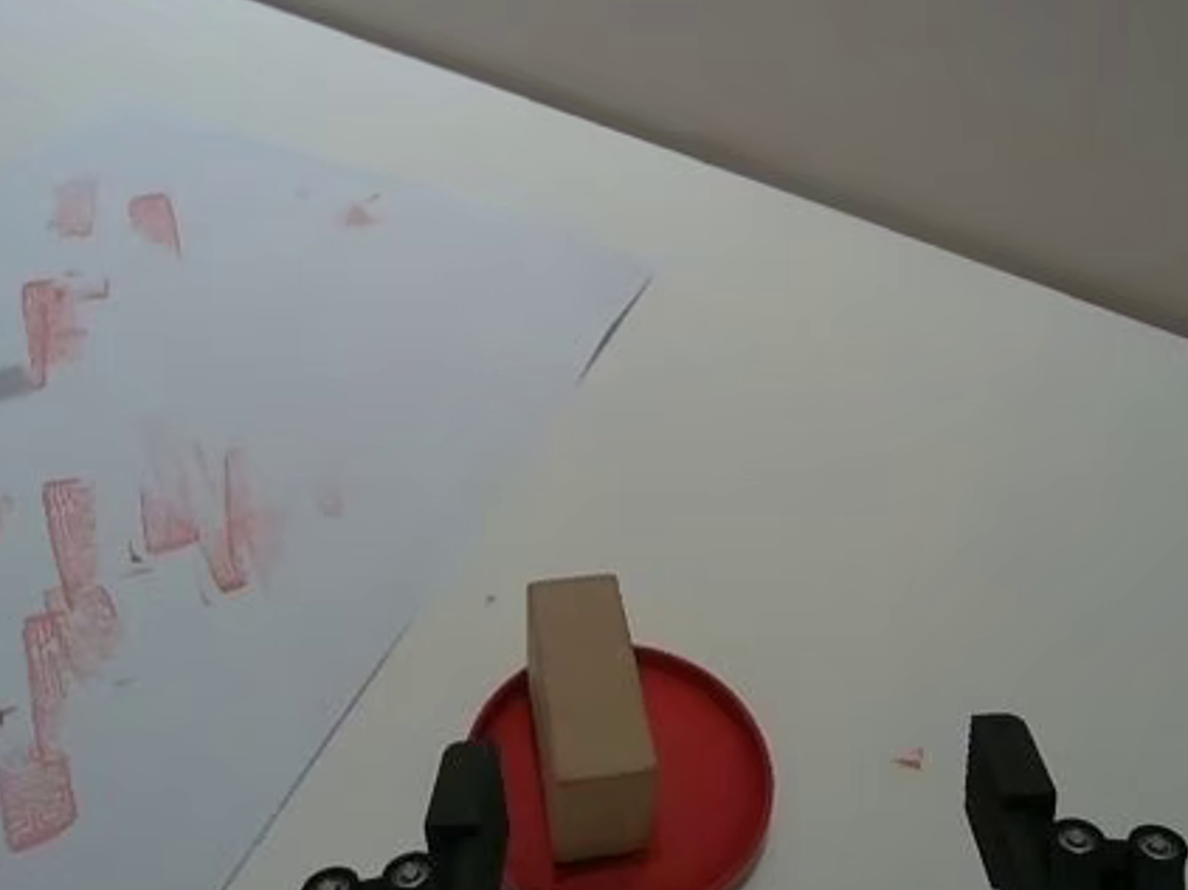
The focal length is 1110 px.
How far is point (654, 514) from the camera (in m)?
0.293
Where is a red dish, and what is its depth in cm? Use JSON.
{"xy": [708, 795], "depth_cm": 23.6}
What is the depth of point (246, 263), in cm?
32.8
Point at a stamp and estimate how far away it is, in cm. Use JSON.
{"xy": [589, 713], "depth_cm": 20.4}
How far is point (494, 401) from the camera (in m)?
0.309
